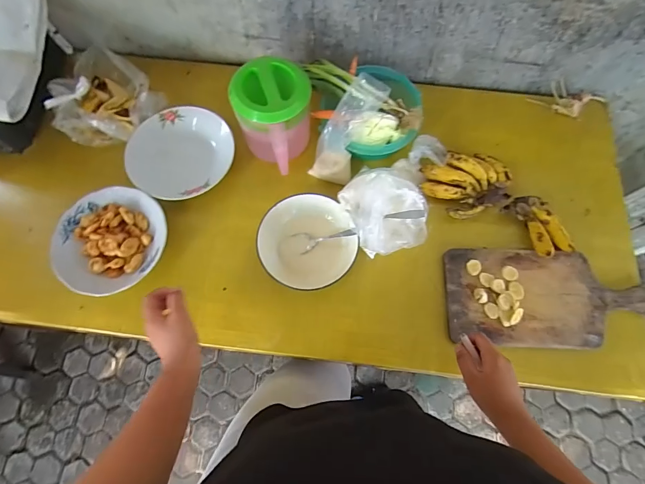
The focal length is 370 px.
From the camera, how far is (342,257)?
658 mm

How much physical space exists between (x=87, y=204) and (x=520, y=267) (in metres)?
0.801

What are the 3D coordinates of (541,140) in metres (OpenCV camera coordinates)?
(0.444, -0.206, 0.744)

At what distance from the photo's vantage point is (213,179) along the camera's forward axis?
2.266 ft

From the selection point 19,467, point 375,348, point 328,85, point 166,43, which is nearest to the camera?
point 375,348

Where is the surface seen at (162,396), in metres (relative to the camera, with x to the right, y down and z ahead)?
(-0.189, 0.182, 0.433)

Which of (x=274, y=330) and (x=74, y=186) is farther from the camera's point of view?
(x=74, y=186)

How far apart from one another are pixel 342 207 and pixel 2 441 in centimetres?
152.8

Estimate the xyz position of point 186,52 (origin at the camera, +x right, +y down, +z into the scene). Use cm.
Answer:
(-30.6, -42.7, 82.4)

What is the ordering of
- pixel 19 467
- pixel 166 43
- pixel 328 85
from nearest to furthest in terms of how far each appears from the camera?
pixel 328 85, pixel 166 43, pixel 19 467

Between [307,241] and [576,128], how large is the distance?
0.592m

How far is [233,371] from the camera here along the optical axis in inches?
53.43

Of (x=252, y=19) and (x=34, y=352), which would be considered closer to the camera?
(x=252, y=19)

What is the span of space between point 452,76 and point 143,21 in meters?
0.668

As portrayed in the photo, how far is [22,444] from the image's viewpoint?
1.286 m

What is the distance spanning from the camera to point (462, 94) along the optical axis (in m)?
0.786

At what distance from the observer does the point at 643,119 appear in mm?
898

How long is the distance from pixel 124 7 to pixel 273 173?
1.478 feet

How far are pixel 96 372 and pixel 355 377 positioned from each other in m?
0.953

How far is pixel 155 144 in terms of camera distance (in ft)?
2.212

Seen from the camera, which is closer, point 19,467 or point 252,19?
point 252,19

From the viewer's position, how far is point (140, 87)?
0.739 metres

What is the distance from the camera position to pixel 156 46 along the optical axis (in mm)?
815
